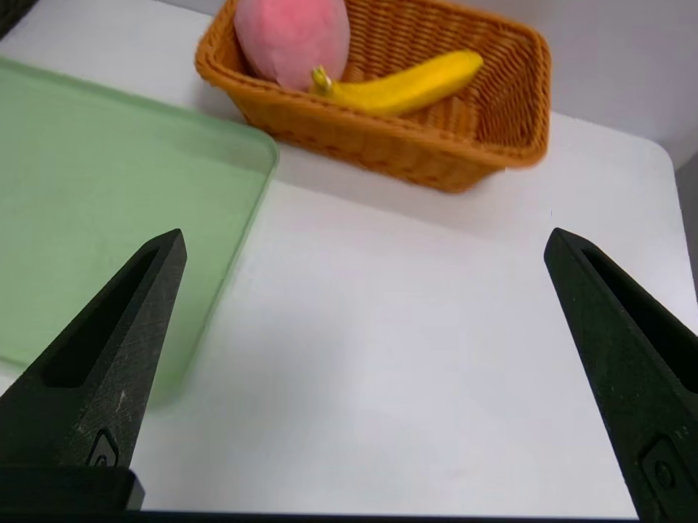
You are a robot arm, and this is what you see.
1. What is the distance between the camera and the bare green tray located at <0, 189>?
~37.4 centimetres
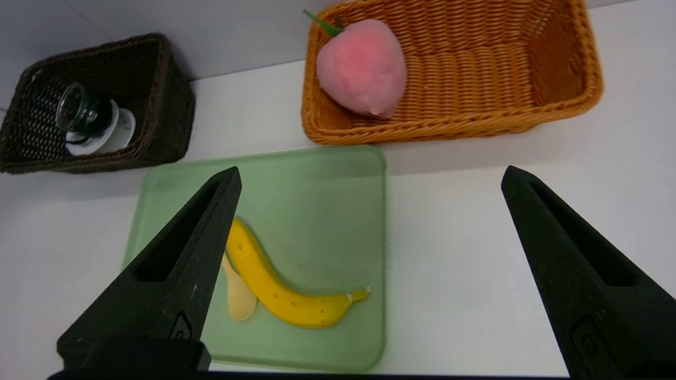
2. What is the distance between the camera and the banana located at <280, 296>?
~37.8 centimetres
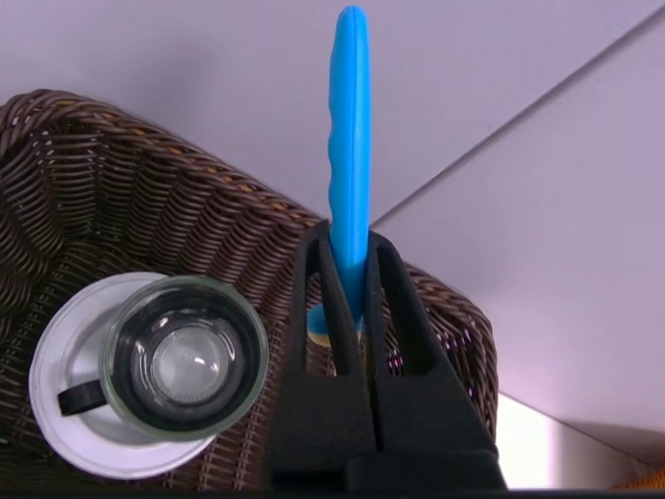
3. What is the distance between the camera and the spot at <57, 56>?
~20.9 centimetres
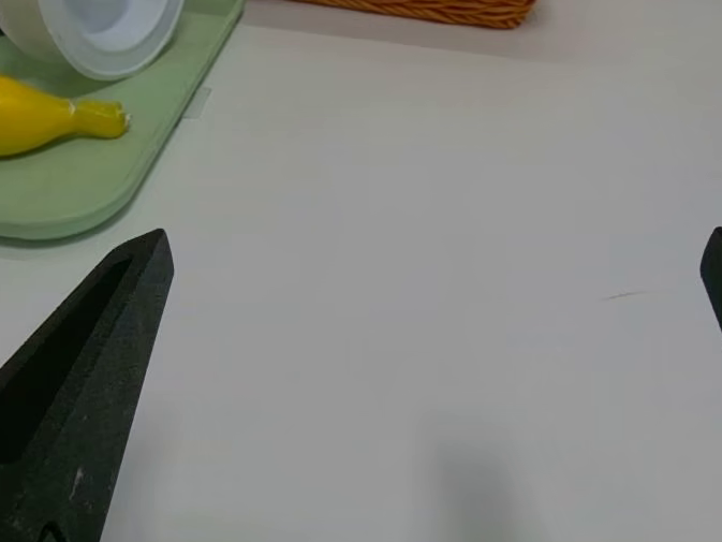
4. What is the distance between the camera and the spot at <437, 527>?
~19.3 centimetres
